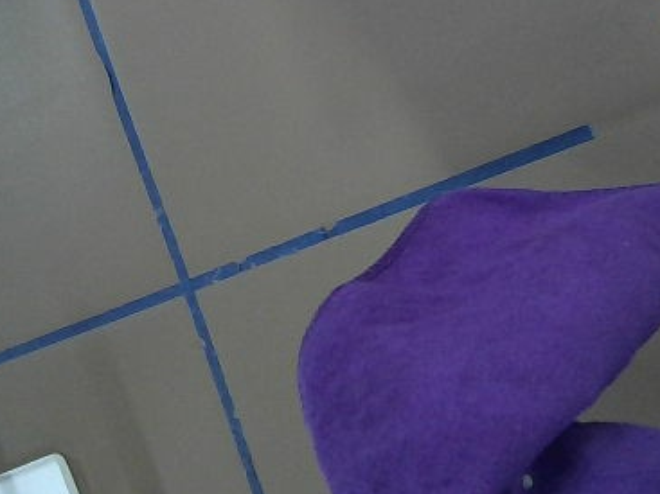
Query: Which is further into the scene, the point at (x=551, y=223) or the point at (x=130, y=293)?
Result: point at (x=130, y=293)
Query: Along the viewing direction, how far away is the point at (x=549, y=67) in meters?
Result: 0.496
Query: Let me know how far beyond the point at (x=605, y=96) the point at (x=135, y=327) sits along the viewing direction. (in meters)
Result: 0.188
Query: What is the Euclidean distance between the point at (x=130, y=293) and the point at (x=605, y=96) in meters?
Result: 0.391
Query: What is the depth value of the point at (x=87, y=130) in meters?
Result: 0.665
Query: Please compute the straight-line distance between the point at (x=549, y=67) and the point at (x=87, y=130). (in meters)
Result: 0.369
